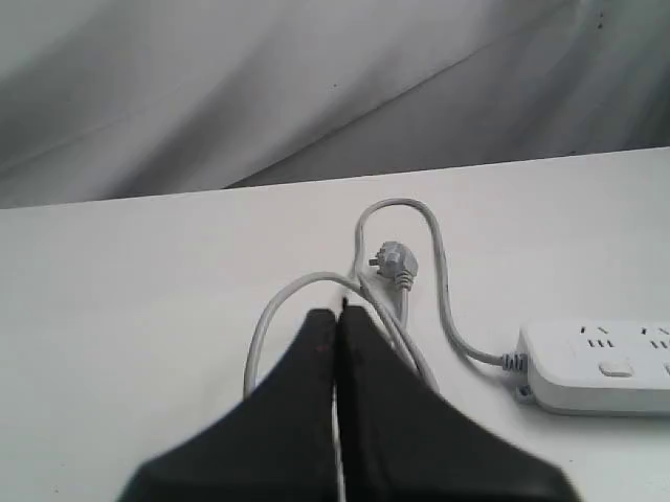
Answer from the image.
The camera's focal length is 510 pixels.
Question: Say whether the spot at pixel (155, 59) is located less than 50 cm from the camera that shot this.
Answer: no

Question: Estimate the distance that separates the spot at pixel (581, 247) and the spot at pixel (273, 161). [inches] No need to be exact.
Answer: 25 in

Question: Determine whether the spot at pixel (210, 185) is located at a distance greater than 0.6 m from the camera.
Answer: yes

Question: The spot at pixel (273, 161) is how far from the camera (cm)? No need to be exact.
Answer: 102 cm

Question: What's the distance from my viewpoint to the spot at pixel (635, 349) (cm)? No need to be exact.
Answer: 35 cm

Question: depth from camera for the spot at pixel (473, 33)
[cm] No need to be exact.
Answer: 97 cm

